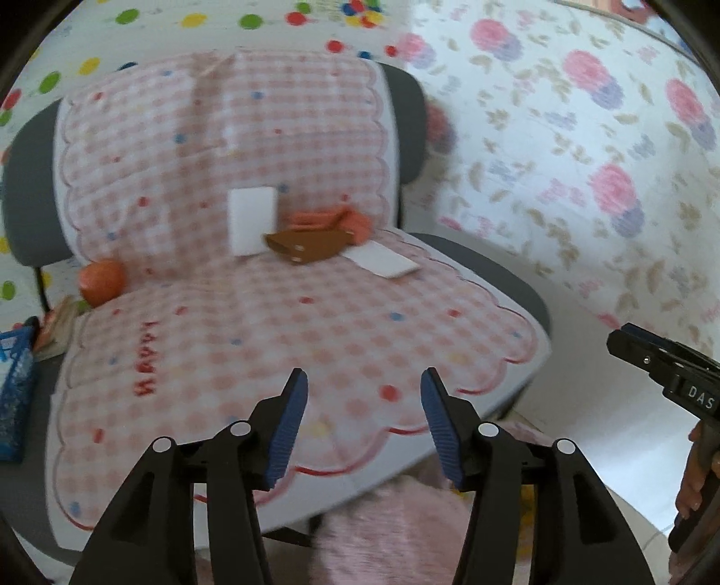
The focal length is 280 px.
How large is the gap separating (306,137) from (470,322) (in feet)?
1.186

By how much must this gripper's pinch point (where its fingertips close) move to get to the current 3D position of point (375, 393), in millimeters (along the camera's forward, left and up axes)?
(89, -11, -36)

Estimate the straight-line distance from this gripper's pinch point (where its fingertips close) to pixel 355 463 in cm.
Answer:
9.5

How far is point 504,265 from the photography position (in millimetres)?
635

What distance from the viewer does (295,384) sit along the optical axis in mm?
103

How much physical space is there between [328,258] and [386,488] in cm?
32.0

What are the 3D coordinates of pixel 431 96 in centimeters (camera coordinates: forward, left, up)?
(58.5, -19.1, 57.9)

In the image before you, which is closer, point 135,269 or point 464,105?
point 135,269

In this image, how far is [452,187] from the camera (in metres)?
0.669

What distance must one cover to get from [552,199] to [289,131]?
548mm

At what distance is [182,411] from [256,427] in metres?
0.151

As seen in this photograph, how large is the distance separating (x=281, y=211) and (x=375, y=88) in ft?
0.946

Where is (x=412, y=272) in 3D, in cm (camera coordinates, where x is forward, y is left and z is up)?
(39.5, -7.3, 4.9)

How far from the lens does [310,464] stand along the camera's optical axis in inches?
6.81

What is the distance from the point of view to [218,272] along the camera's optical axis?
1.242 ft

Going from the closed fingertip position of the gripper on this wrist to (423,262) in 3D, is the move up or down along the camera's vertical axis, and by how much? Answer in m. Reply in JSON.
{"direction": "up", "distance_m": 0.104}

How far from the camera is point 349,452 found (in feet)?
0.604

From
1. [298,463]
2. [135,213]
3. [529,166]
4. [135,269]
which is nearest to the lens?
[298,463]

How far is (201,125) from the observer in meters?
0.278

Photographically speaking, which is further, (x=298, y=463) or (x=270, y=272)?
(x=270, y=272)

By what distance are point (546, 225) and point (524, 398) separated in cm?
50.2

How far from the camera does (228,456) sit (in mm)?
61

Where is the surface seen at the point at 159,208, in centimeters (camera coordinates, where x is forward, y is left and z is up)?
(29.4, 28.2, 13.7)

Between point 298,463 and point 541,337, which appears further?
point 541,337

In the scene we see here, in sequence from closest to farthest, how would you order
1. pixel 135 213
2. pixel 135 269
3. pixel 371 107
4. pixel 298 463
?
pixel 298 463
pixel 135 213
pixel 135 269
pixel 371 107

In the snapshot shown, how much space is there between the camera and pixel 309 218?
40.9cm

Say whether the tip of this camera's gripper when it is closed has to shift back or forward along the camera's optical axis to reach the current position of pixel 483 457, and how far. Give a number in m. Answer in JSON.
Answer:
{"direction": "back", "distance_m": 0.065}
